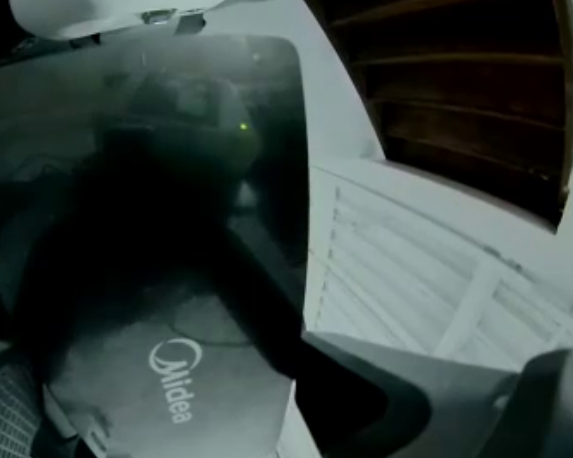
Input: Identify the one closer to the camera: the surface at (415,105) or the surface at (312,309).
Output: the surface at (415,105)
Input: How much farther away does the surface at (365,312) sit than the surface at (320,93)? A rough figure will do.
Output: roughly 4 ft
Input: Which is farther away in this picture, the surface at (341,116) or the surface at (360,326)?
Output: the surface at (360,326)
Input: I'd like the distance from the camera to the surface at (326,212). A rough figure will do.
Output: roughly 10 ft
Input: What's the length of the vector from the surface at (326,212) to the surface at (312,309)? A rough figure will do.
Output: roughly 5 ft
